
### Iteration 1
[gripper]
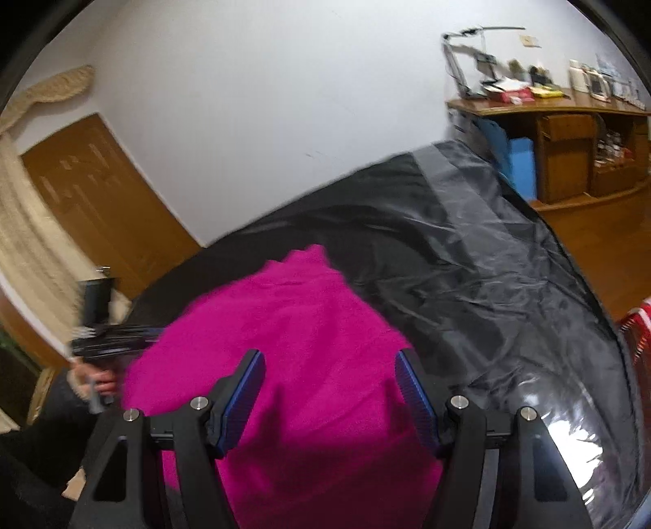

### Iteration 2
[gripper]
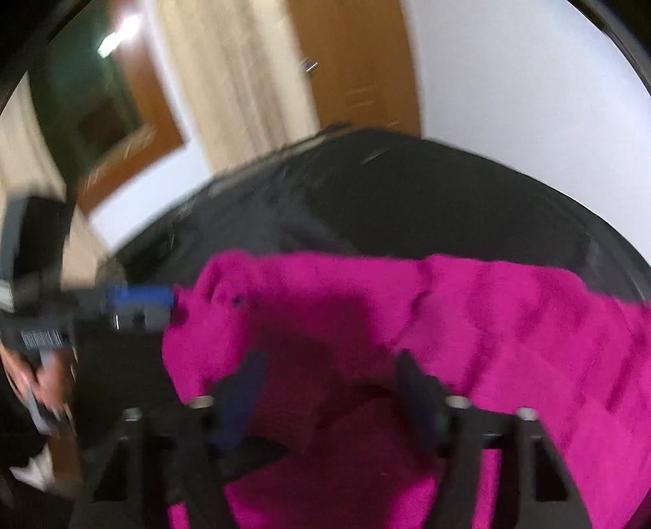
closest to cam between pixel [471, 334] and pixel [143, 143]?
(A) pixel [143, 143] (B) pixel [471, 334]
(B) pixel [471, 334]

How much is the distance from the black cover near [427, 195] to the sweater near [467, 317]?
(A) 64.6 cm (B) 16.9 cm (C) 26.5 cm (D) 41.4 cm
(B) 16.9 cm

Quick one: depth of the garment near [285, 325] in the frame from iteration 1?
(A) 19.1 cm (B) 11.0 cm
(A) 19.1 cm

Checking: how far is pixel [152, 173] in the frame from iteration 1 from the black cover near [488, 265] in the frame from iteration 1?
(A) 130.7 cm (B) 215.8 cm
(B) 215.8 cm

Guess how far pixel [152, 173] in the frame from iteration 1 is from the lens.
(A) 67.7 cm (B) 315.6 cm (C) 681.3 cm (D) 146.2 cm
(D) 146.2 cm

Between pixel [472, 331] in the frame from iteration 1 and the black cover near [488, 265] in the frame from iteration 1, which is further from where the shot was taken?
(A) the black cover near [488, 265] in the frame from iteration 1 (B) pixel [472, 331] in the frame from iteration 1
(A) the black cover near [488, 265] in the frame from iteration 1

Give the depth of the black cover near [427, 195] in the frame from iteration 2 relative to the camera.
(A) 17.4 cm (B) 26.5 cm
(B) 26.5 cm

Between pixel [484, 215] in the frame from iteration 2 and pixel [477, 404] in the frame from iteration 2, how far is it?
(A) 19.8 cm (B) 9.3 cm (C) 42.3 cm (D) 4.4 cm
(A) 19.8 cm

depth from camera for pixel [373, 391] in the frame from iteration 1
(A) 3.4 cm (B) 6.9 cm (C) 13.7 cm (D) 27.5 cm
(C) 13.7 cm

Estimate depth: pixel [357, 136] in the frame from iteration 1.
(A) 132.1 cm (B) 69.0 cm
(A) 132.1 cm

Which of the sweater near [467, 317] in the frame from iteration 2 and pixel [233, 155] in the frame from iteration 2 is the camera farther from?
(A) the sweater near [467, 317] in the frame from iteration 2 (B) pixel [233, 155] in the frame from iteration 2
(B) pixel [233, 155] in the frame from iteration 2

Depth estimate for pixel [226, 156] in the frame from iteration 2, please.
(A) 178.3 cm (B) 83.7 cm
(B) 83.7 cm

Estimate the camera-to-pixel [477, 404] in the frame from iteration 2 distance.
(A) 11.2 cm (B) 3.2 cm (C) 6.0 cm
(A) 11.2 cm

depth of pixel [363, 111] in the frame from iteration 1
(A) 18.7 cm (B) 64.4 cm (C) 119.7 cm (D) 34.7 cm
(C) 119.7 cm

